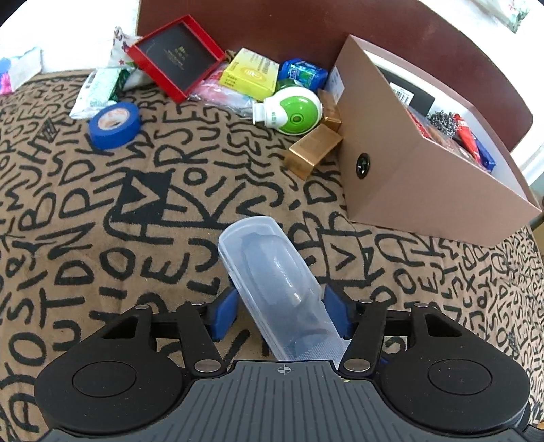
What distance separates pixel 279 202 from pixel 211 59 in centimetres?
27.5

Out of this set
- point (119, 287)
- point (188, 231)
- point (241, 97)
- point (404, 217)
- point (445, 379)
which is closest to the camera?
point (445, 379)

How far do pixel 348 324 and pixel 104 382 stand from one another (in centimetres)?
9.1

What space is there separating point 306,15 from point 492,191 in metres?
0.345

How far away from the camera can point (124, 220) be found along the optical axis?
17.4cm

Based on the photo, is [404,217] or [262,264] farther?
[404,217]

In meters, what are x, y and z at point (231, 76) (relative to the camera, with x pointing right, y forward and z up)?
(-0.060, 0.256, 0.183)

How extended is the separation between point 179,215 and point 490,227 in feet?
1.233

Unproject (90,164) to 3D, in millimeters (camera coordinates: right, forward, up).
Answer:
(-186, 188, 65)

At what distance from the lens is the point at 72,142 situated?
192 mm

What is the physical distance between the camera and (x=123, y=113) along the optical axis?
208 mm

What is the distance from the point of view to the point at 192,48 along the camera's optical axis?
0.932 ft

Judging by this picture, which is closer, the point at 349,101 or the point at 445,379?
the point at 445,379

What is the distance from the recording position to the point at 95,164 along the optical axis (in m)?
0.189

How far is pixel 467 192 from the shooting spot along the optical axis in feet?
0.665

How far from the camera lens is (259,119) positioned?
26.9 centimetres

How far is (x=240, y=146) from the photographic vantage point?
25.2 cm
